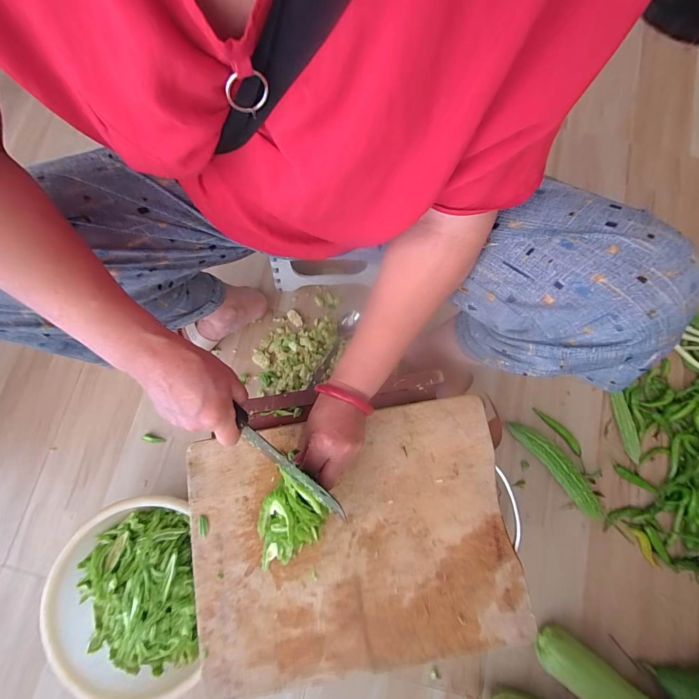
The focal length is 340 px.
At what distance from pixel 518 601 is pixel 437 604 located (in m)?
0.096

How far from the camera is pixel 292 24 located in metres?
0.169

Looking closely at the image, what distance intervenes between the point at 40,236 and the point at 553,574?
848mm

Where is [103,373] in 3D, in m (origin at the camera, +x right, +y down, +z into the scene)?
(-0.501, 0.050, 0.705)

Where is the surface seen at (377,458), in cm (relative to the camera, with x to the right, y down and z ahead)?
(3.8, 14.2, 44.1)

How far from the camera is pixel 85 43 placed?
0.578 ft

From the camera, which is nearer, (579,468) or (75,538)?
(75,538)

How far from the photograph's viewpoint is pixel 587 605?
59.4cm

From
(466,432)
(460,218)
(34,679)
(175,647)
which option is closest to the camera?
(460,218)

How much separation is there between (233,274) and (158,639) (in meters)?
0.631

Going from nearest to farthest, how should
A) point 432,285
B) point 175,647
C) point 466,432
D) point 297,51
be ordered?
point 297,51 → point 432,285 → point 466,432 → point 175,647

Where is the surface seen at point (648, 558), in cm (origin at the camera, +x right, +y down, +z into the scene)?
(54.5, 38.0, 60.4)

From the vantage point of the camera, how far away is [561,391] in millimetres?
686

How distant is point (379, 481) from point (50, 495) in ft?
2.139

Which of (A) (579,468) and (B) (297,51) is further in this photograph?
(A) (579,468)

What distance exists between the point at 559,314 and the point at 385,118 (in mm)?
213

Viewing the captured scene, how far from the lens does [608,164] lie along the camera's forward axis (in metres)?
0.816

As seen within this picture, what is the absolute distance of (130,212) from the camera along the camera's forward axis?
1.240 ft

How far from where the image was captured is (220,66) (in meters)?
0.182

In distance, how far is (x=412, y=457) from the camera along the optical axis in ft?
1.446

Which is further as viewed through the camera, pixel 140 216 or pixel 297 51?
pixel 140 216

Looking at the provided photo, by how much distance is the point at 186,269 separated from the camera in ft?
1.446

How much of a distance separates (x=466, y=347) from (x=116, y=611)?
650mm
